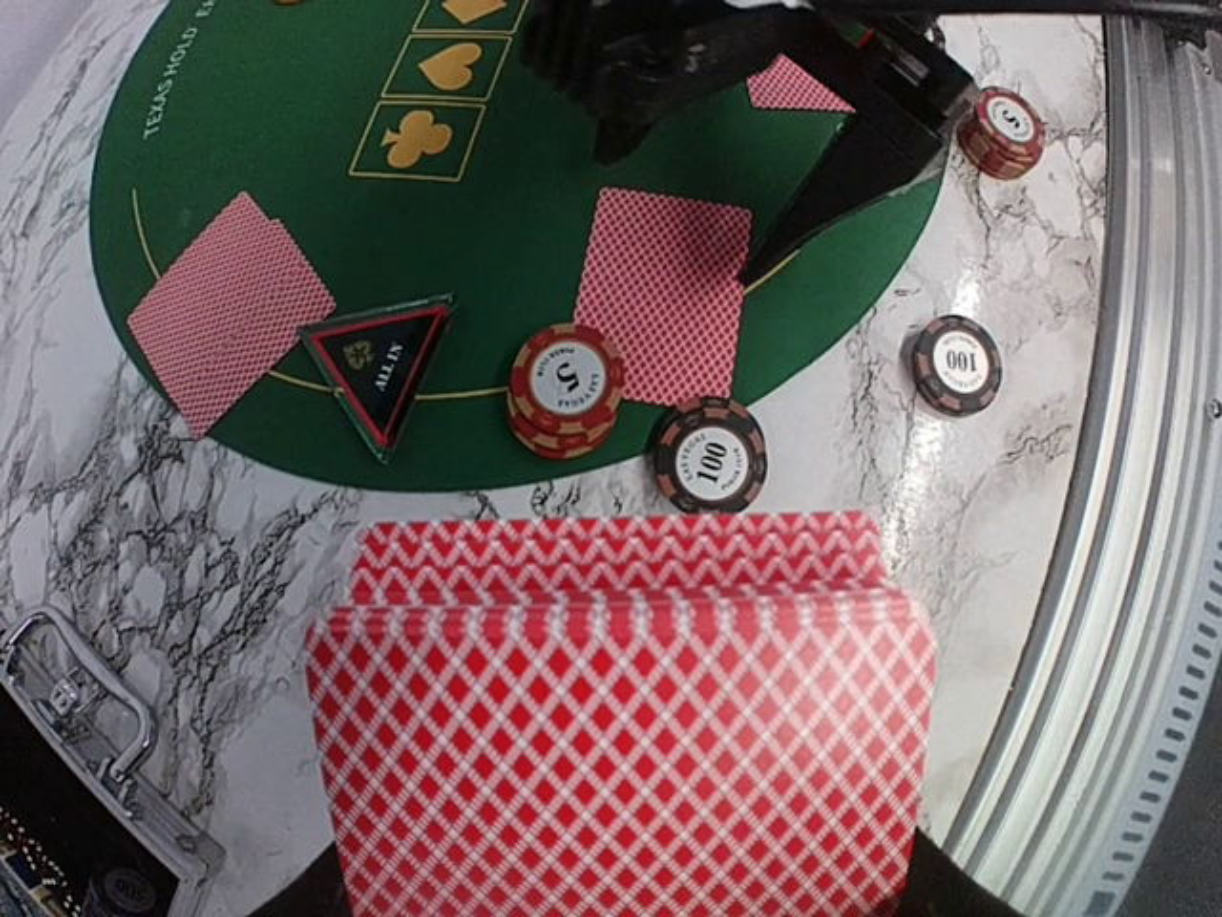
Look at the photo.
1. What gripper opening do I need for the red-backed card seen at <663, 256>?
It measures about 62 mm.
